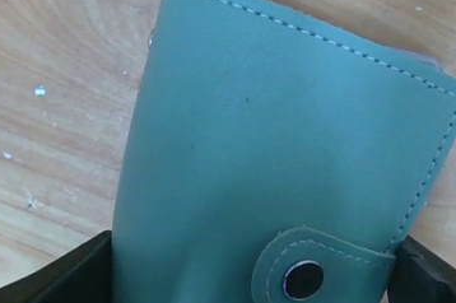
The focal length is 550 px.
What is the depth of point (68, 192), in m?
0.156
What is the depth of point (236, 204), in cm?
11.7
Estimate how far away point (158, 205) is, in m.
0.120
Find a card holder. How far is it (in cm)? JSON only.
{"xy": [299, 119], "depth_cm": 11.5}
